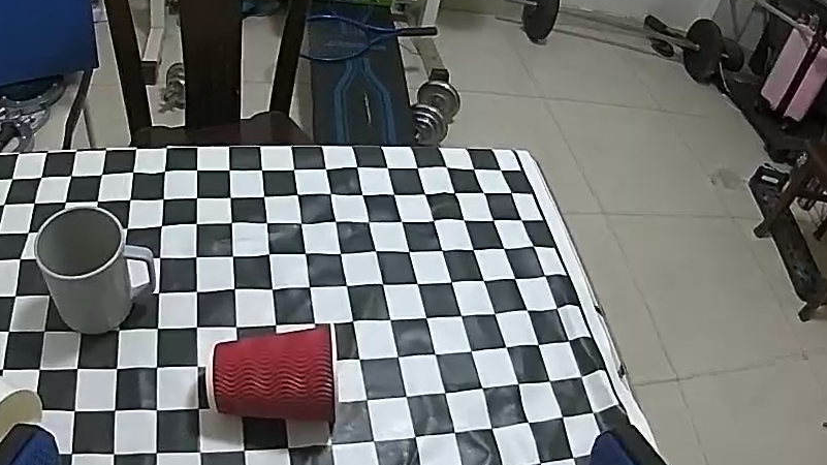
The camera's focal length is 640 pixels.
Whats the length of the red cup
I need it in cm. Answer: 10.6 centimeters
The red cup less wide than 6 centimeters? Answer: no
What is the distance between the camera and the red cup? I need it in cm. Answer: 51.1 centimeters
